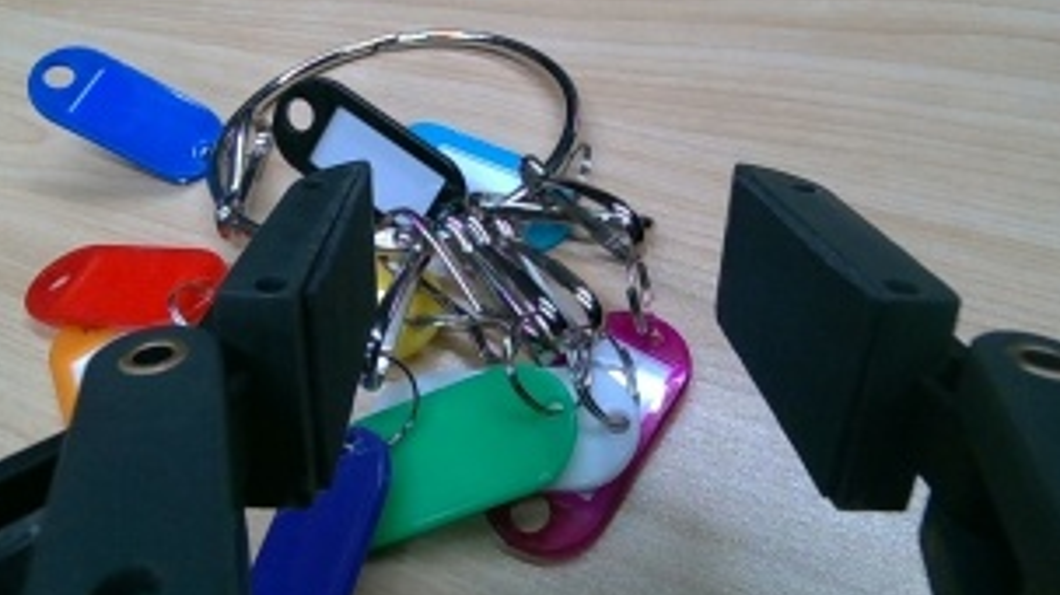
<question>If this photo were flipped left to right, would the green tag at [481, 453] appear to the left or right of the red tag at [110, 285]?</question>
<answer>Left.</answer>
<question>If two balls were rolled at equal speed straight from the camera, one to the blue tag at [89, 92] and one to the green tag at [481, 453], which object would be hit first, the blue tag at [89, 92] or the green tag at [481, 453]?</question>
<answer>The green tag.</answer>
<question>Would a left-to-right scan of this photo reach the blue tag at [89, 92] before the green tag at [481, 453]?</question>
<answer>Yes.</answer>
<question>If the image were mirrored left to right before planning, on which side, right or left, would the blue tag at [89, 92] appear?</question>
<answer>Right.</answer>
